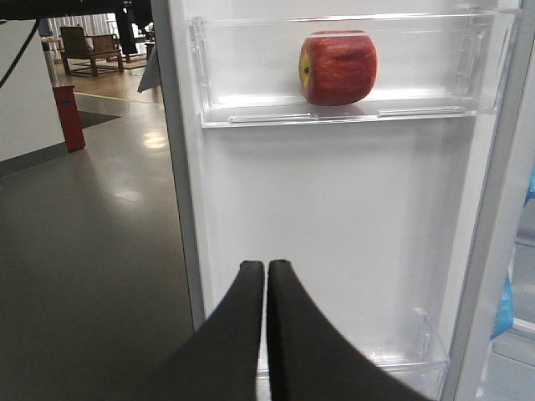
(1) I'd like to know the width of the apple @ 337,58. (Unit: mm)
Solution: Roughly 68 mm.
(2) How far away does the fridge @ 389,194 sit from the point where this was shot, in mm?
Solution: Roughly 477 mm.
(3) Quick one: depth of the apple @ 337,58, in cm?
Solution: Roughly 34.2 cm.
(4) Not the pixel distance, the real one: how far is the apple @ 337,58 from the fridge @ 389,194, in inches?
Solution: Roughly 7.7 in.
